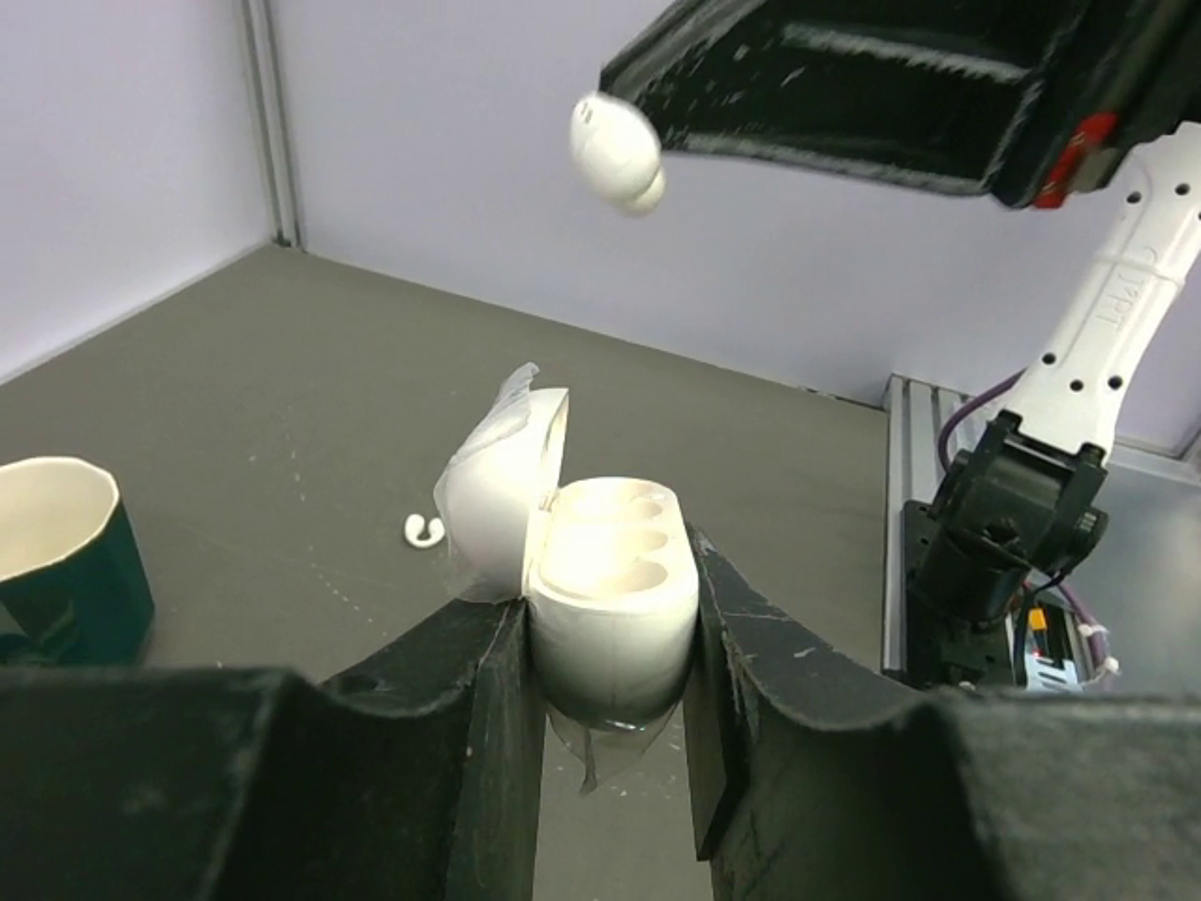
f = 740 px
(1) Planning a pinch grasp on the white earbud located at x=614, y=141: how wide is it? Measure in cm. Just the number.
Solution: 1.5
(2) If you measured the white earbud located at x=614, y=141 with a tape, what would you get along its longest side? Measure in cm. Just the number.
Solution: 2.3
(3) Depth of the white earbud located at x=614, y=141 from the viewer? Measure in cm. Just the number.
Solution: 13.1
